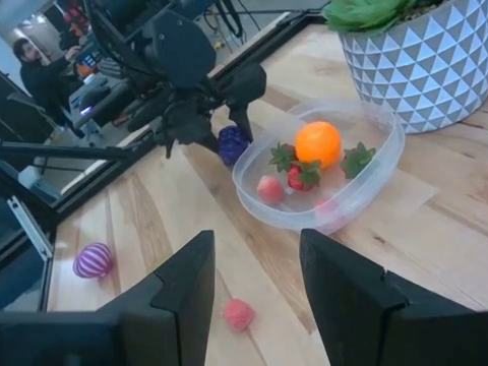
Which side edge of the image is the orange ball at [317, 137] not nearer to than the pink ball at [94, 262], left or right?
left
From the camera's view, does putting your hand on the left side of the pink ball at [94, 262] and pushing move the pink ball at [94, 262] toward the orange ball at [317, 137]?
yes
